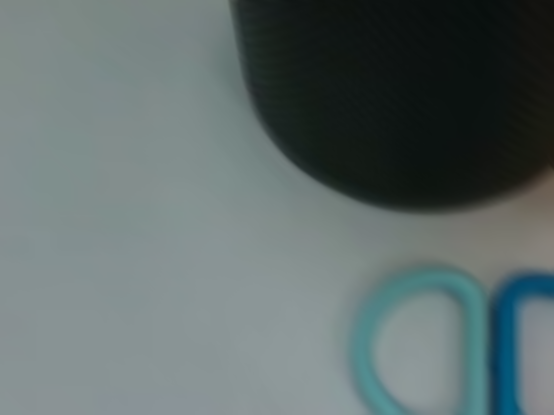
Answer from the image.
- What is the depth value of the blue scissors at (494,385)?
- 21.2 centimetres
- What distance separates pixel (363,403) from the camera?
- 21.2 centimetres
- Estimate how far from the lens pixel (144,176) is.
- 23.1 centimetres
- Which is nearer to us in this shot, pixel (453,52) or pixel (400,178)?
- pixel (453,52)
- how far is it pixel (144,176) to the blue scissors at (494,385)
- 8.4 centimetres
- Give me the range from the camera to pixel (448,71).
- 16.6 centimetres
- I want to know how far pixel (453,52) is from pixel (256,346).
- 8.2 centimetres
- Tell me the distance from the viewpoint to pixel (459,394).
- 21.2 centimetres
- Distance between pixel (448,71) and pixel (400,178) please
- 4.6 centimetres
